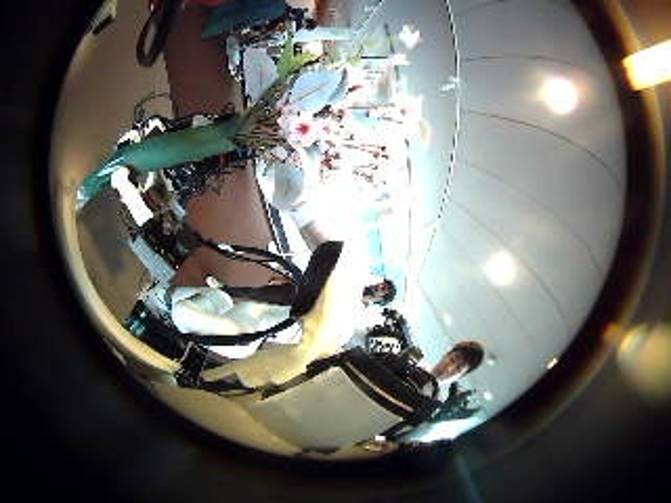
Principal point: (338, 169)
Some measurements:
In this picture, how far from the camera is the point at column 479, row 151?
139.8 cm

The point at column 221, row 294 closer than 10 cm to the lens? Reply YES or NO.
NO

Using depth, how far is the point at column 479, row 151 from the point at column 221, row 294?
225.2 cm

